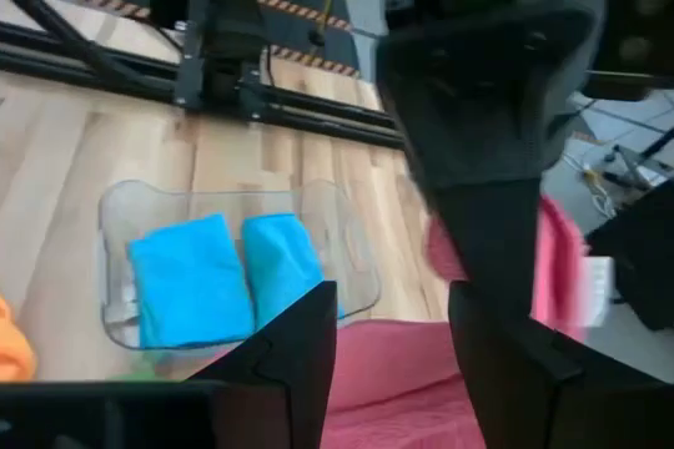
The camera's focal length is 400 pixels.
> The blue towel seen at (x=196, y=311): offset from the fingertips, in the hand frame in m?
left by 0.175 m, down by 0.164 m, forward by 0.250 m
